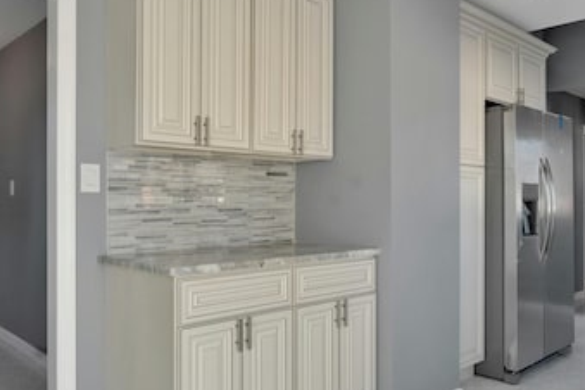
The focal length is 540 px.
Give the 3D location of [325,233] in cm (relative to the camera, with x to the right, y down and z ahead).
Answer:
(19, 23, 310)

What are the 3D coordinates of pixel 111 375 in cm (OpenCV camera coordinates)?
(-80, 80, 241)

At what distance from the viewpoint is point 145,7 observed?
231 centimetres

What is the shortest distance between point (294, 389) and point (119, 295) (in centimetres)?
86

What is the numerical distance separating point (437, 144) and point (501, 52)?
4.04 feet

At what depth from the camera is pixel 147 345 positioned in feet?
7.11

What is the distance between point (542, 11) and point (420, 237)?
1.97 m

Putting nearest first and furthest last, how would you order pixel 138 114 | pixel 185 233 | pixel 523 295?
pixel 138 114, pixel 185 233, pixel 523 295

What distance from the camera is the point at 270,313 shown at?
2309mm

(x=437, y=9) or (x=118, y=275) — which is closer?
(x=118, y=275)

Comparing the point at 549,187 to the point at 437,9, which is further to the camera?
the point at 549,187

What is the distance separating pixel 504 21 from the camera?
382cm

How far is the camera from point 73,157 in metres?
2.39

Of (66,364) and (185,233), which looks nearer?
(66,364)

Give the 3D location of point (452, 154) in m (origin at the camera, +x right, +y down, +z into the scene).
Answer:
(0.94, -0.23, 3.15)

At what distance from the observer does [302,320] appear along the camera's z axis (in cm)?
244

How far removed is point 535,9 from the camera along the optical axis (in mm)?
3666

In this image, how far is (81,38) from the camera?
245 centimetres

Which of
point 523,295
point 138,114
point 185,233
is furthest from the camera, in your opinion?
point 523,295

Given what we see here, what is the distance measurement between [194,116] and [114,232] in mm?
645

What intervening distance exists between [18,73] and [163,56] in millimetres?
2675

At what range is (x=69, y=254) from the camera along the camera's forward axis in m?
2.37

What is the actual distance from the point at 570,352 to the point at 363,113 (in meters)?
2.68
